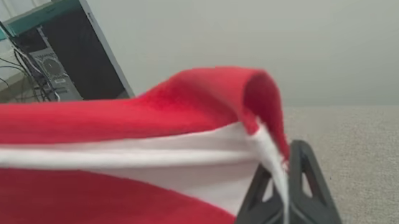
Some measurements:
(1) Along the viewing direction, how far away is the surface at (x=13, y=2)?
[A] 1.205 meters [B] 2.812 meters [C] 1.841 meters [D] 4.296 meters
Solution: [B]
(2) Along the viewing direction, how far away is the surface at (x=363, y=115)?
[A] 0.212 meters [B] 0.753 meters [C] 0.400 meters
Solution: [C]
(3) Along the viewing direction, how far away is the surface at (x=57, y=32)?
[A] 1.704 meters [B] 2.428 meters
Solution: [A]
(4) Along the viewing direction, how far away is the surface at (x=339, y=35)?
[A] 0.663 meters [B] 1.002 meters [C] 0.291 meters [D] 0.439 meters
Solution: [A]
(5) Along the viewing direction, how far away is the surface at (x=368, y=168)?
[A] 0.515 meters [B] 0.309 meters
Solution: [B]
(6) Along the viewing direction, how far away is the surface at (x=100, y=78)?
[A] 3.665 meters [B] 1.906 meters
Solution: [B]
